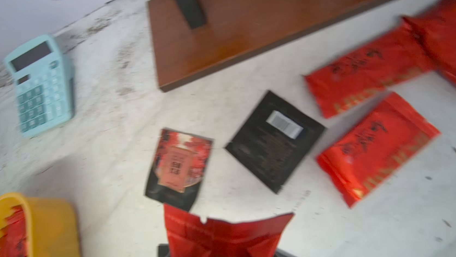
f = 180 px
Operator: Which way should a virtual pan shift the view, left or right, so that the red sachet at column 385, row 139 drifts toward the edge?
Robot: left
Operator: If I flick the red sachet at column 385, row 139 sideways toward whichever left-or-right border of the image is farthest, does it go left or right?
Robot: left
